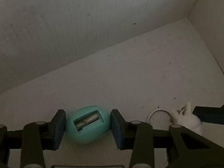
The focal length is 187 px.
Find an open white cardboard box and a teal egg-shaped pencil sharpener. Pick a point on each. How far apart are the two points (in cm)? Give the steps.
Open white cardboard box: pixel (79, 23), depth ≈ 14.4 cm
Teal egg-shaped pencil sharpener: pixel (86, 125), depth ≈ 13.9 cm
Difference across the image ≈ 8.0 cm
Depth difference = 14.4 - 13.9 = 0.5 cm
Total distance = sqrt(difference across the image^2 + depth difference^2) = sqrt(8.0^2 + 0.5^2) = 8.0 cm
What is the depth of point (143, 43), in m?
0.200
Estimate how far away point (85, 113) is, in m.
0.144
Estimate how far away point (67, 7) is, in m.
0.124
